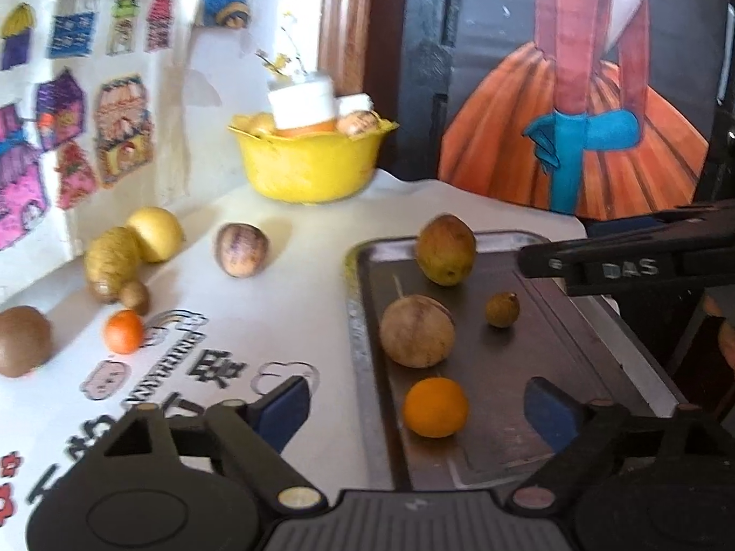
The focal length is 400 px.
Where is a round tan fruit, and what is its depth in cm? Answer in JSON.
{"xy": [417, 330], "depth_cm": 23.9}
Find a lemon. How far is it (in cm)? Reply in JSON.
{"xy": [157, 229], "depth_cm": 31.0}
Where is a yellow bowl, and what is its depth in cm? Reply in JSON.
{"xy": [315, 168], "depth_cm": 42.3}
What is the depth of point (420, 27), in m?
0.653
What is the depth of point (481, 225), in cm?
47.2
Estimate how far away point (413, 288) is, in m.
0.336
